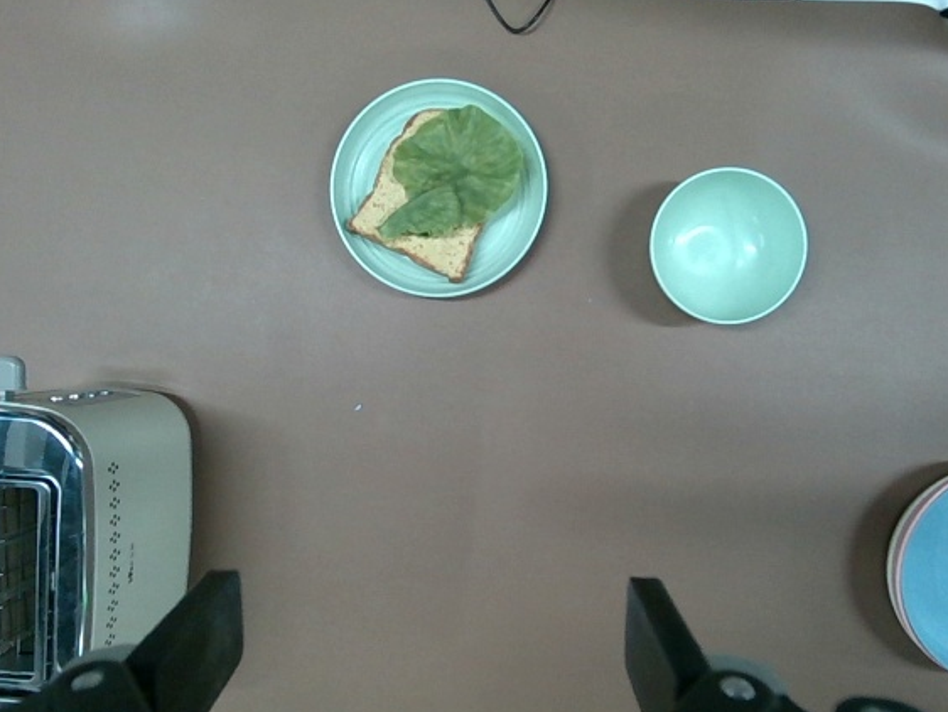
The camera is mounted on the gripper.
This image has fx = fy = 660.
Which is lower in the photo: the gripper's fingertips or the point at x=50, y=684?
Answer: the point at x=50, y=684
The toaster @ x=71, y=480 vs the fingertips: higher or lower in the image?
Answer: higher
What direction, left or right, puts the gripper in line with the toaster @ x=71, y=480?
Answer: left
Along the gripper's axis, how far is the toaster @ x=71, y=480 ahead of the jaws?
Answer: around 29.1 centimetres
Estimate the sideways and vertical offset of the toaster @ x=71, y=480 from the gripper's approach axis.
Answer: left: 27.6 centimetres, down: 4.5 centimetres
